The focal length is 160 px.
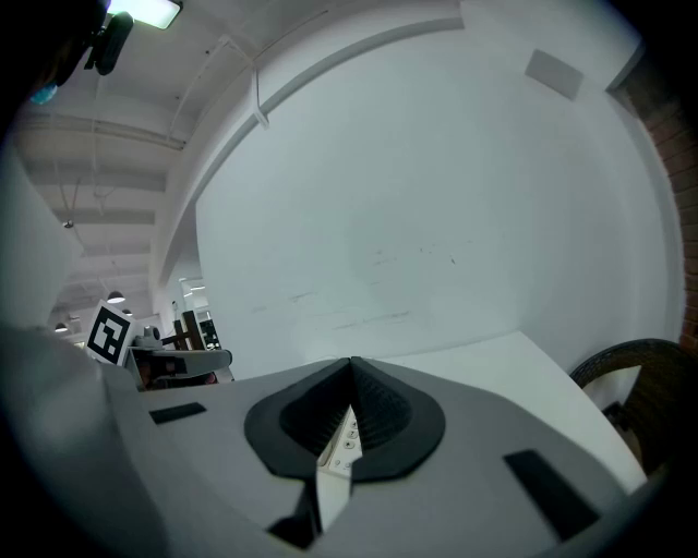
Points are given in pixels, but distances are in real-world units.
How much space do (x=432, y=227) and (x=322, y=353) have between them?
0.63 metres

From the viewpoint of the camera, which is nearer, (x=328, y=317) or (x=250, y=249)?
(x=328, y=317)

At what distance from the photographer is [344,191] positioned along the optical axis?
21.55 inches

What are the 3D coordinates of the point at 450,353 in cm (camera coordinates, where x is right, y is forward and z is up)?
(29.9, 42.4, -22.9)

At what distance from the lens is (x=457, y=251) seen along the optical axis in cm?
42.6

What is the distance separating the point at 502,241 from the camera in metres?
0.37

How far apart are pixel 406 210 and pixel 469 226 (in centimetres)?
19.4

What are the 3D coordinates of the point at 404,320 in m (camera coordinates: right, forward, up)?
(0.170, 0.506, -0.140)

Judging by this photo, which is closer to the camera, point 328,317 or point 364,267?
point 364,267

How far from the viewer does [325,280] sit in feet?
2.00

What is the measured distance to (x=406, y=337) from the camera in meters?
0.51

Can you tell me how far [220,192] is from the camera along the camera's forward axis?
0.91 m

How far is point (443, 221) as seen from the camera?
0.43 metres

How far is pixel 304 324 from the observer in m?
0.67

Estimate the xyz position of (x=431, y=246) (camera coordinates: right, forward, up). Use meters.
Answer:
(0.237, 0.455, 0.091)

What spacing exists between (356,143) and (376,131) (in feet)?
0.29

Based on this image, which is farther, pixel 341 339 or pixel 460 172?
pixel 341 339

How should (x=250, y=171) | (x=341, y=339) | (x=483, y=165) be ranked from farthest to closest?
(x=250, y=171), (x=341, y=339), (x=483, y=165)

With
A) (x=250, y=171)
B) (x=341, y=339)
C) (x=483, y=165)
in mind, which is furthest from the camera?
(x=250, y=171)

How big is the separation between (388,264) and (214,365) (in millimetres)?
483

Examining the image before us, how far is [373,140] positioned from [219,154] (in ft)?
3.78

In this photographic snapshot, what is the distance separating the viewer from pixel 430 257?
0.46 m

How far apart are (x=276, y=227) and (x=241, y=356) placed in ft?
3.03
